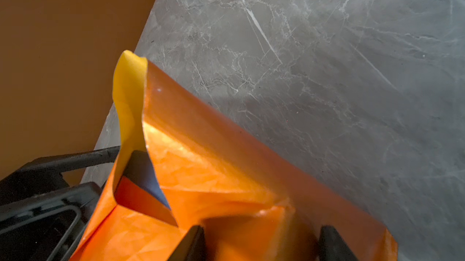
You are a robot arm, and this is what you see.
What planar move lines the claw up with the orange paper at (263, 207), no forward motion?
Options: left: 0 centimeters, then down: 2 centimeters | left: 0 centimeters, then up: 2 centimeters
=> left: 0 centimeters, then up: 2 centimeters
